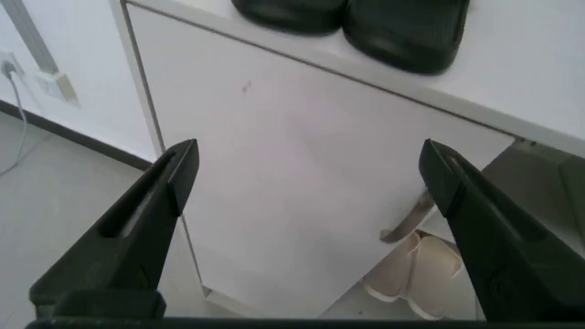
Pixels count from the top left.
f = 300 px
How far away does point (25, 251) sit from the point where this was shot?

roughly 746 millimeters

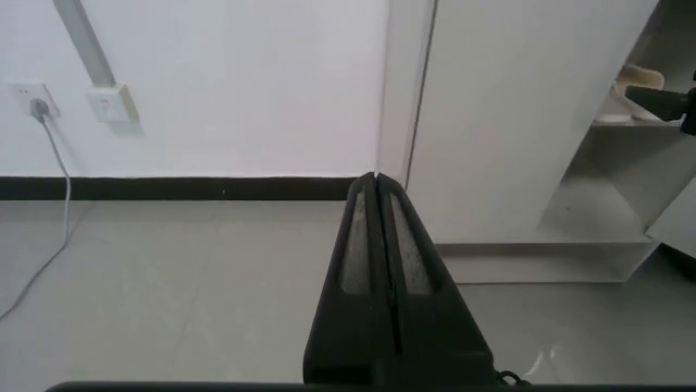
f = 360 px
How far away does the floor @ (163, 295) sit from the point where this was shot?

roughly 631 millimeters

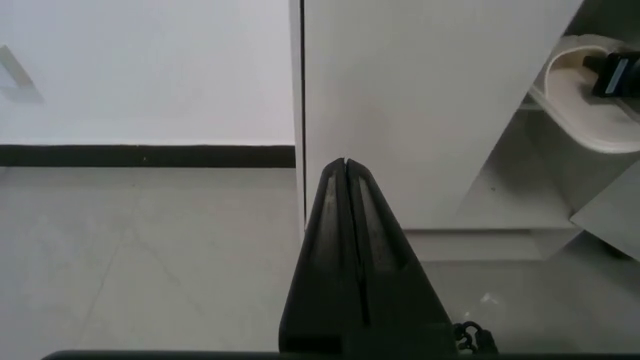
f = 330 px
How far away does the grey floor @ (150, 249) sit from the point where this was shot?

roughly 591 millimeters

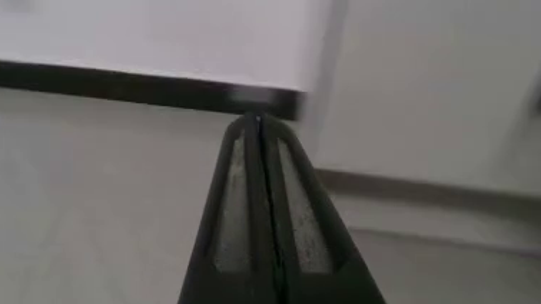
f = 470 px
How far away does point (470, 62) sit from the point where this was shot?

roughly 496 millimeters

